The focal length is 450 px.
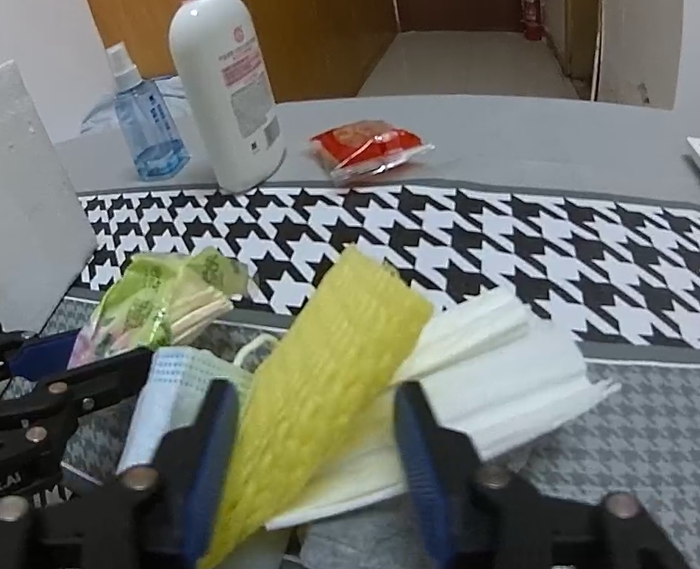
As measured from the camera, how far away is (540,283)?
0.22 metres

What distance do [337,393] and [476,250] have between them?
158mm

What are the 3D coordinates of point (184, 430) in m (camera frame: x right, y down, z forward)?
(-0.037, 0.034, 0.095)

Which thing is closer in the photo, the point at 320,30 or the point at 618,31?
the point at 618,31

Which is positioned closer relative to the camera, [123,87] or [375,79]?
[123,87]

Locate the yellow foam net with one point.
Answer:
(337, 364)

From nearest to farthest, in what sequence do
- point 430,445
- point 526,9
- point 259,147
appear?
point 430,445, point 259,147, point 526,9

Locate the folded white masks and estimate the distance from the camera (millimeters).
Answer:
(506, 371), 146 millimeters

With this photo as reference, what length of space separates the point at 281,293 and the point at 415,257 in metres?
0.07

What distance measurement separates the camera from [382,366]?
10.7cm

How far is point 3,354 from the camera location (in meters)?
0.15

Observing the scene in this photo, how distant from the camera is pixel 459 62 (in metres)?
2.60

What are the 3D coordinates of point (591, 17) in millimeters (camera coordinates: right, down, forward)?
(1379, -1460, 1917)

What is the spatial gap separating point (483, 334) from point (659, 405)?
9.3 centimetres

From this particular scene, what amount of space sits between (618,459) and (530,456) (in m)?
0.04

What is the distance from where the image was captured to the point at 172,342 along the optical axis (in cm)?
17.6

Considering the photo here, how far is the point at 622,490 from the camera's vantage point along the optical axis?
13.4 centimetres

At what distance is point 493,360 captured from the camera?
0.15 m

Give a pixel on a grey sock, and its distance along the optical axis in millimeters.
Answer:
(359,555), 112 millimeters

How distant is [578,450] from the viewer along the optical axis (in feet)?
0.50
